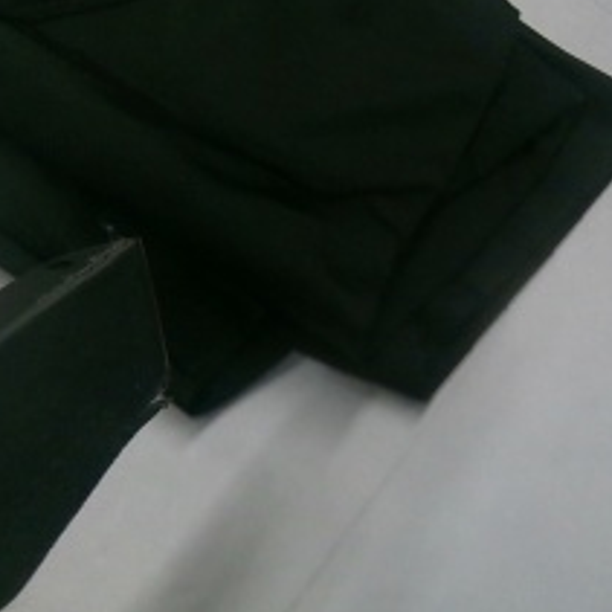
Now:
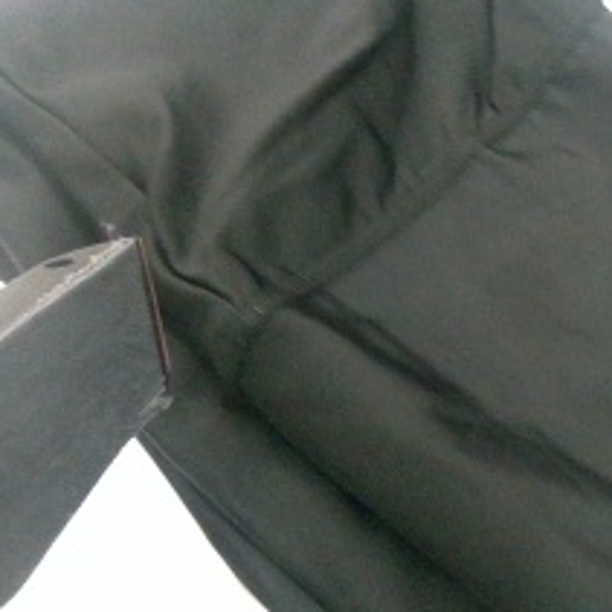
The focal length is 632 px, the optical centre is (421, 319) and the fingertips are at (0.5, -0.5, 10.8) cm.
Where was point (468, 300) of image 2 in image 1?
[182, 57]
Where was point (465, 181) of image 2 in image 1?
out of view
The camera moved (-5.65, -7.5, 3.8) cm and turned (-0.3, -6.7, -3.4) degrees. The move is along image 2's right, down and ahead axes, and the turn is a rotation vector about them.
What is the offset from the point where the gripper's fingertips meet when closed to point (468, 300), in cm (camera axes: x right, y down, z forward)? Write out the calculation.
Same point in image 1: (182, 57)
Lens distortion: small
Corrected for the turn = (182, 57) rotated by (0.3, 6.7, 3.4) degrees = (278, 51)
Disparity in y = 51 − 300 = -249 px
Pixels from centre = 51 − 319 = -268 px
Depth = (focal length × move down − pixels from centre × move ahead) / disparity = (632 × (-7.5) − (-268) × 3.8) / (-249) = (-4740 − (-1018.4)) / (-249) = -3721.6 / (-249) = 14.9 cm
Right of the camera = (x − centre x) × depth / focal length = (468 − 421) × 14.9 / 632 = 1.1 cm
Down from the camera = (y − centre y) × depth / focal length = (300 − 319) × 14.9 / 632 = -0.4 cm
From the fingertips = (right, down, depth) − fingertips = (1.1, -0.4, 14.9) − (0.5, -0.5, 10.8) = (0.6, 0.1, 4.1) cm
Would the fingertips close on that exact spot? no
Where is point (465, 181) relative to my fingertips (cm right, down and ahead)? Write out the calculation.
Same point in image 1: out of view, so can't triangulate
Depth by eye ≈ 16.3 cm
Right of the camera = (x − centre x) × depth / focal length = (465 − 421) × 16.3 / 632 = 1.1 cm
Down from the camera = (y − centre y) × depth / focal length = (181 − 319) × 16.3 / 632 = -3.6 cm
From the fingertips = (right, down, depth) − fingertips = (1.1, -3.6, 16.3) − (0.5, -0.5, 10.8) = (0.6, -3.1, 5.5) cm
Would the fingertips close on that exact spot? no
